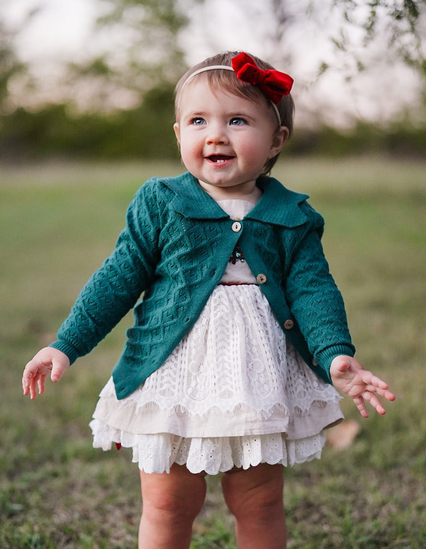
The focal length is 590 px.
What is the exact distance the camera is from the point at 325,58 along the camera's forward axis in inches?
79.0

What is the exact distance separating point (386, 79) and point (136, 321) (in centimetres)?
287

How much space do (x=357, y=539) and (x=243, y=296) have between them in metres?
1.06

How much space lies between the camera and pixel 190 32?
27.7 feet

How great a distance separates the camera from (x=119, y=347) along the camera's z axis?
13.0ft

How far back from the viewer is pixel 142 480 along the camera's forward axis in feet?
5.52

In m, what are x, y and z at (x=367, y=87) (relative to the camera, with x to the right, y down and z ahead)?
(0.96, -1.16, 3.63)

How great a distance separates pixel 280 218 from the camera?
1.63 m

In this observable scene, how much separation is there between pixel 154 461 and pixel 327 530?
0.94m

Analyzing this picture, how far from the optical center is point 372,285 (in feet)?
17.5

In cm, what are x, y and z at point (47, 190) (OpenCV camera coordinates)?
(-294, -150, 1042)

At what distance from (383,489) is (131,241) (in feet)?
4.89

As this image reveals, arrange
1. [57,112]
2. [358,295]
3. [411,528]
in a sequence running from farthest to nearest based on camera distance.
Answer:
[57,112] → [358,295] → [411,528]

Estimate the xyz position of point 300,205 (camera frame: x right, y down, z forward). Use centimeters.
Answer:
(25, -20, 171)

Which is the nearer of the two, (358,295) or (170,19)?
(358,295)

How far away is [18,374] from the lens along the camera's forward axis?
3.40m

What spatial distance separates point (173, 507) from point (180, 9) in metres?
6.48

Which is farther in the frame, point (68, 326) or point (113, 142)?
point (113, 142)

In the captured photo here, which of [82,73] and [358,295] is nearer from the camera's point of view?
[358,295]

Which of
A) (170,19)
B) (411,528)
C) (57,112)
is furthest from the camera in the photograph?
(57,112)

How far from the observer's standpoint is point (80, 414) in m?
2.94

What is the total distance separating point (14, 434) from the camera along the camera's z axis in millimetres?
2672

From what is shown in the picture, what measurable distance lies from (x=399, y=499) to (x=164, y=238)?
1.43 m
